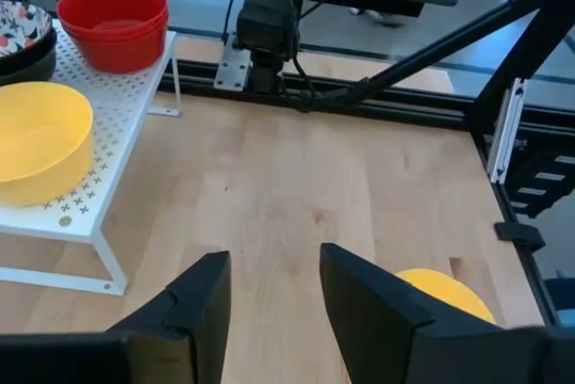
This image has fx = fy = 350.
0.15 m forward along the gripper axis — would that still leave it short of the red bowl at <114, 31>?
Yep.
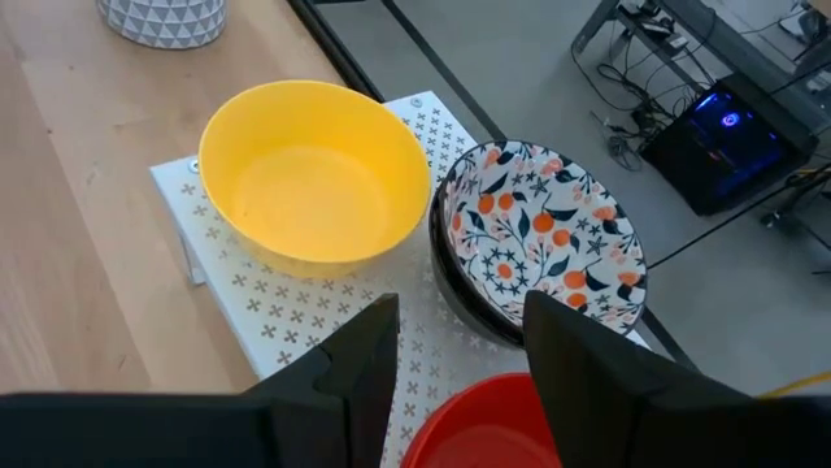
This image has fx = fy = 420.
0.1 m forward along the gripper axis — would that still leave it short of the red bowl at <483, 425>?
Nope.
